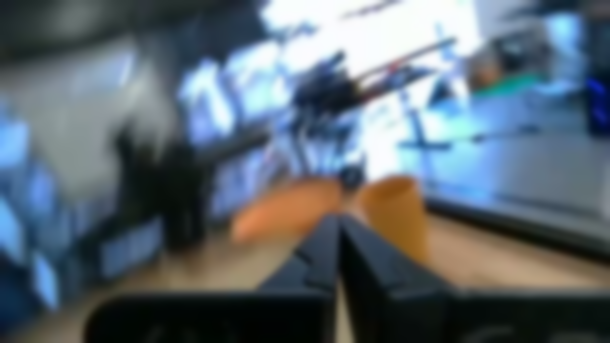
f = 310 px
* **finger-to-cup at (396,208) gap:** 257 mm
